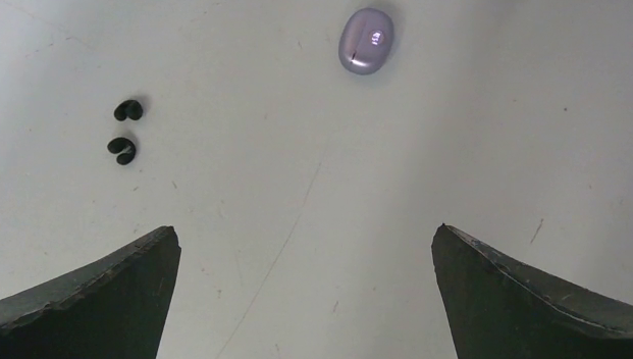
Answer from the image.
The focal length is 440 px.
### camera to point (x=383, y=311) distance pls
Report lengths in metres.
0.388 m

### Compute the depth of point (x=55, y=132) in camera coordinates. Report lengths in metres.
0.423 m

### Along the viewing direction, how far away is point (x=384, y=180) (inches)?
16.1 in

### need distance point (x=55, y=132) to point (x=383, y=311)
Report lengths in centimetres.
35.8 cm

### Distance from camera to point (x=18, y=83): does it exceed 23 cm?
Yes

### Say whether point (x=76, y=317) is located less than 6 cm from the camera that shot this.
No

